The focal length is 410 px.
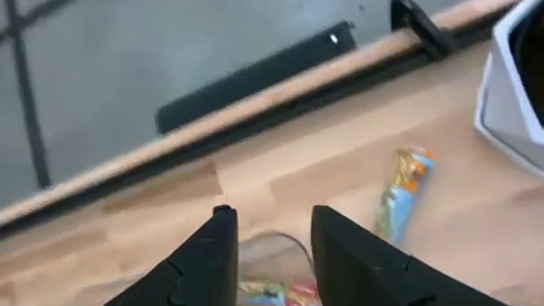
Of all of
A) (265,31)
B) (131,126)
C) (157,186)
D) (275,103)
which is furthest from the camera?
(131,126)

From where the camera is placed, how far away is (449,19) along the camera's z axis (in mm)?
411

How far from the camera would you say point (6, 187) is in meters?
1.698

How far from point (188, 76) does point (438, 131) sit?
1188mm

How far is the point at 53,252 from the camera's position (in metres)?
0.537

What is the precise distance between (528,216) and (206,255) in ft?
1.270

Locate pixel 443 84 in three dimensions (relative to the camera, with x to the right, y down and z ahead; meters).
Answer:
(0.164, -0.066, 0.412)

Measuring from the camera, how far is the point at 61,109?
1647 mm

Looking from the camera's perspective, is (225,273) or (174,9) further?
(174,9)

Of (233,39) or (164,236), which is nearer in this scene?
(164,236)

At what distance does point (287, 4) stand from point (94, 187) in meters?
1.058

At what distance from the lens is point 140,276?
491mm

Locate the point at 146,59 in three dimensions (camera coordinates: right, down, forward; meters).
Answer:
(-0.477, -0.355, 1.541)

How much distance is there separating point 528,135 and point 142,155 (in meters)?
0.393

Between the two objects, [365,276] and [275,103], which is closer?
[365,276]

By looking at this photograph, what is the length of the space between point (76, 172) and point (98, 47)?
0.507 m

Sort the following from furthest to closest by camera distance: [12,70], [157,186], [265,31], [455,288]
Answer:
[12,70] → [265,31] → [157,186] → [455,288]

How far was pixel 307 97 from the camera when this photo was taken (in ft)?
1.469

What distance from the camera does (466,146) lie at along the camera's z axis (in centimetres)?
40.0

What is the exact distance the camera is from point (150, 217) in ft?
1.626

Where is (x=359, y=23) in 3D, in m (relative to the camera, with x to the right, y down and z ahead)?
(0.267, -0.399, 1.300)

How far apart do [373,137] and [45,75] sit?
1.698 metres

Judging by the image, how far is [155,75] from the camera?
1519 millimetres
